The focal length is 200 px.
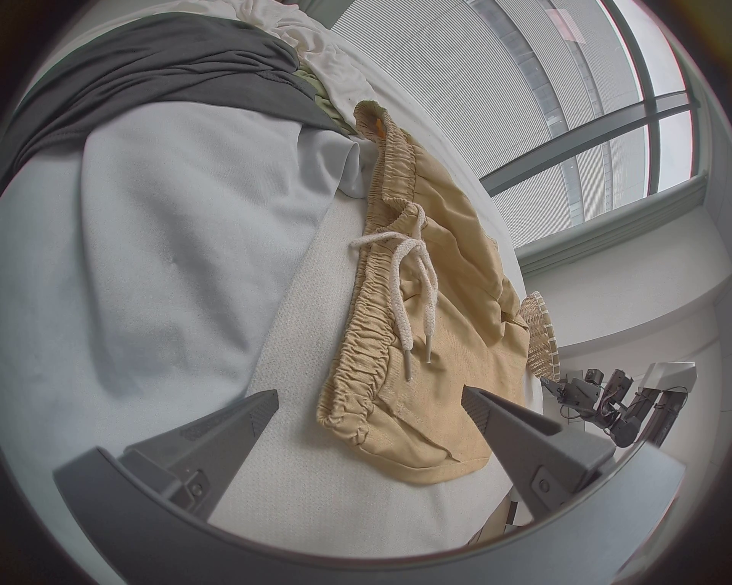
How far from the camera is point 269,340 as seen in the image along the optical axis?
0.089 m

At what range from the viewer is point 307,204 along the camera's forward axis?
11.7 centimetres

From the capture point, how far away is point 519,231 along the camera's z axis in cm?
134.3

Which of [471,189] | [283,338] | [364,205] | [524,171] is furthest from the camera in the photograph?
[524,171]

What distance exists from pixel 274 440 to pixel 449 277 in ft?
0.671

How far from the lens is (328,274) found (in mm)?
125

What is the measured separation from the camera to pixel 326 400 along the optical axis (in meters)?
0.088

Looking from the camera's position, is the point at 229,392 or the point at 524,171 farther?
the point at 524,171

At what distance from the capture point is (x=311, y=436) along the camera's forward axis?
0.275 ft

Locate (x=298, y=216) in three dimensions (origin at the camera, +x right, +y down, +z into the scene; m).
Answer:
(-0.040, -0.046, 0.111)

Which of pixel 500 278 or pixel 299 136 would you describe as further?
pixel 500 278

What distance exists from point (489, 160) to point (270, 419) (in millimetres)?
1592

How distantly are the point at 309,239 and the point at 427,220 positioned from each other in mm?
100

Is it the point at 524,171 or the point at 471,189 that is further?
the point at 524,171

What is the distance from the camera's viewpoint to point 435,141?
1.464ft

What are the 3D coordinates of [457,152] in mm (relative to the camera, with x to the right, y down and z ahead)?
(448, -683, 777)

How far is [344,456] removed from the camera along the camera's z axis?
0.294ft

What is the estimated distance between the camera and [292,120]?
0.103 m

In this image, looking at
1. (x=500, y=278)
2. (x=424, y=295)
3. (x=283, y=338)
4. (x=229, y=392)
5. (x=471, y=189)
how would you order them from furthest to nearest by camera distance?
(x=471, y=189)
(x=500, y=278)
(x=424, y=295)
(x=283, y=338)
(x=229, y=392)

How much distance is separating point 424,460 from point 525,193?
5.496 feet

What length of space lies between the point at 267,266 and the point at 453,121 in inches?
53.48

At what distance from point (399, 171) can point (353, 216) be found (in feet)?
0.182

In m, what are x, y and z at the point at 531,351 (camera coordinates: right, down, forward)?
(0.433, 0.150, 0.408)
